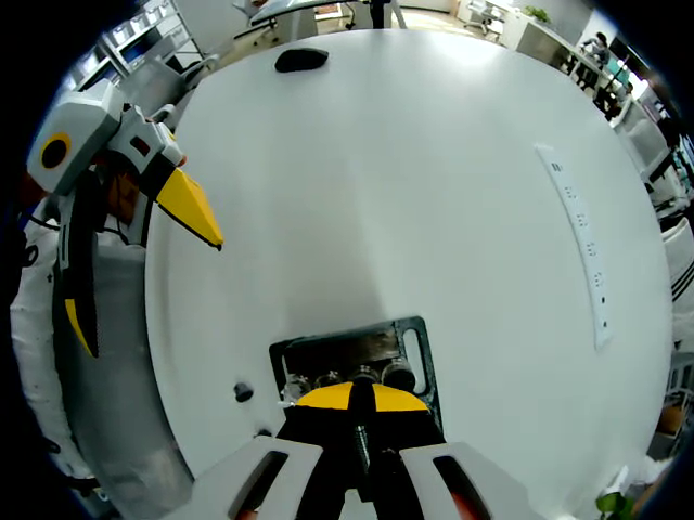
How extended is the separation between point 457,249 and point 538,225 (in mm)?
119

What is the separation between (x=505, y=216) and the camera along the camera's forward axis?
0.665ft

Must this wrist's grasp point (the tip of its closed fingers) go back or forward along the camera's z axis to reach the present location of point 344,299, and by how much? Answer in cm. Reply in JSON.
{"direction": "forward", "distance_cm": 7.1}

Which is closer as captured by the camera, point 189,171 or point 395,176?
point 395,176

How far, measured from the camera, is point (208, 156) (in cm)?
23.8

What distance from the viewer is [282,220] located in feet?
0.696

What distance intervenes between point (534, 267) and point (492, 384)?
0.128m

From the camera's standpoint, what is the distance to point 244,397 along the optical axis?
0.572ft

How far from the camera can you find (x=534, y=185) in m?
0.208

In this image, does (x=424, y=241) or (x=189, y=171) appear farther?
(x=189, y=171)

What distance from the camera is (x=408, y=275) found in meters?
0.197

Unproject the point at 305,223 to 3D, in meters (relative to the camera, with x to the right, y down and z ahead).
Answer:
(-0.050, -0.051, 0.210)

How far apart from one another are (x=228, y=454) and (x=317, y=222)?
277mm

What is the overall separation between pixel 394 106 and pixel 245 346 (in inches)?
12.86

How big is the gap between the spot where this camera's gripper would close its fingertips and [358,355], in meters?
0.022

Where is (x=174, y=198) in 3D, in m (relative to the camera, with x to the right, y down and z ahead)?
(-0.093, -0.040, 0.083)

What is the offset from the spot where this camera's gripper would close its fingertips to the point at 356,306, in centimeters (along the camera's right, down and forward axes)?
(-0.5, -3.7, 7.0)

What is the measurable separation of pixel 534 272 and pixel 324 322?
219 millimetres

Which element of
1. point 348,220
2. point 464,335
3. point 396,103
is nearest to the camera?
point 464,335

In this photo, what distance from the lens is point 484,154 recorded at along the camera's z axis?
0.217m

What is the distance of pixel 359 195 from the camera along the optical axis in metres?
0.213

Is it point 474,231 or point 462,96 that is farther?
point 462,96

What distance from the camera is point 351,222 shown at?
0.683 feet

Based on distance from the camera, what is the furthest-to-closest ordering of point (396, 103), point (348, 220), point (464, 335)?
point (396, 103), point (348, 220), point (464, 335)

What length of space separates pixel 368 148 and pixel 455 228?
0.412 feet

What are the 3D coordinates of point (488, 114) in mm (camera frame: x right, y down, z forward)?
(189, -237, 230)

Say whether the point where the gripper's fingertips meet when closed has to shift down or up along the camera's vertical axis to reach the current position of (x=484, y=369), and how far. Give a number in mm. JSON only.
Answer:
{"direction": "down", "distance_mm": 24}
